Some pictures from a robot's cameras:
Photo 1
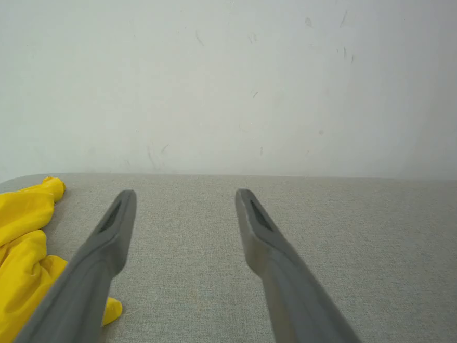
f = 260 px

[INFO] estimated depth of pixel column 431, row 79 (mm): 540
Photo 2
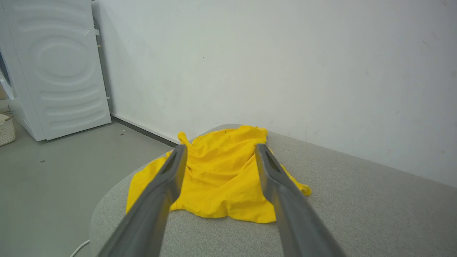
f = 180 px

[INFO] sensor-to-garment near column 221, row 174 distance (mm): 320
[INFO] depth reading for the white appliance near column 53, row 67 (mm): 997
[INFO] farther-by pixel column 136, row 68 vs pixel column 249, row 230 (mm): 840
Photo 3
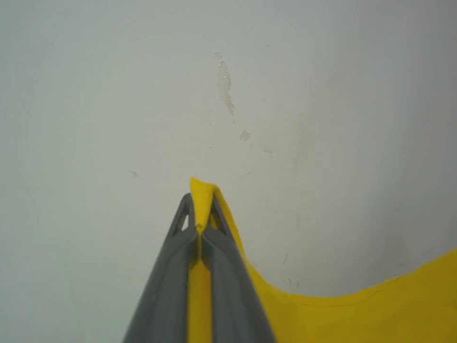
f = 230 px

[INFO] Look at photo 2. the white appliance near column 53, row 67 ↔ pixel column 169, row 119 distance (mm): 751
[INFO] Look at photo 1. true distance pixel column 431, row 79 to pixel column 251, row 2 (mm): 392
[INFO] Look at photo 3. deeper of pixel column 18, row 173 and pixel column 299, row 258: pixel column 299, row 258
